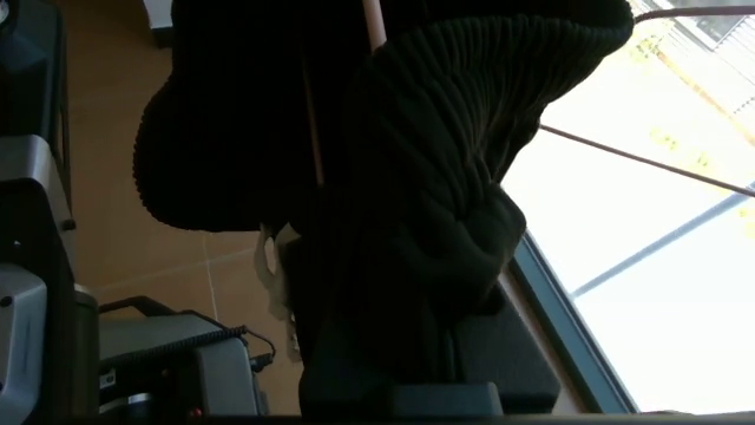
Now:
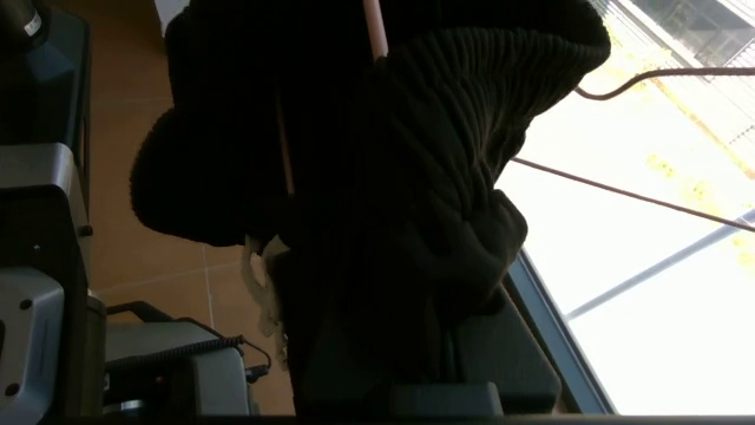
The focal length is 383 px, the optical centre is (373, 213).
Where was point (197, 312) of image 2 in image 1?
[200, 304]
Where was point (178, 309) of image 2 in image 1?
[181, 303]
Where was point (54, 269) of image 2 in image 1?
[36, 265]
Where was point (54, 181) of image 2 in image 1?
[30, 174]
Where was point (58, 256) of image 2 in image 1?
[40, 252]
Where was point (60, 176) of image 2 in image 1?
[37, 169]
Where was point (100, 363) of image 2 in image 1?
[94, 360]
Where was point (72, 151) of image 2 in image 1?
[49, 143]
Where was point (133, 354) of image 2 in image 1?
[137, 349]
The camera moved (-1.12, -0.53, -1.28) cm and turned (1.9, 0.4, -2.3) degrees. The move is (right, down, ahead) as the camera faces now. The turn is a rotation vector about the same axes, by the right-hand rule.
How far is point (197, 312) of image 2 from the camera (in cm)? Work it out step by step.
Match in image 1: (200, 304)
Lens distortion: small
With the camera's turn undone = (200, 304) rotated by (-1.9, -0.4, 2.3) degrees = (192, 311)
Shift in x = 192 - 197 = -5 px, too small to triangulate
Depth by eye: about 124.3 cm
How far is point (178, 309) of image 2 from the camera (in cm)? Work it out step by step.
Match in image 1: (181, 303)
Lens distortion: small
With the camera's turn undone = (181, 303) rotated by (-1.9, -0.4, 2.3) degrees = (172, 309)
Shift in x = 172 - 178 = -6 px, too small to triangulate
Depth by eye: about 123.8 cm
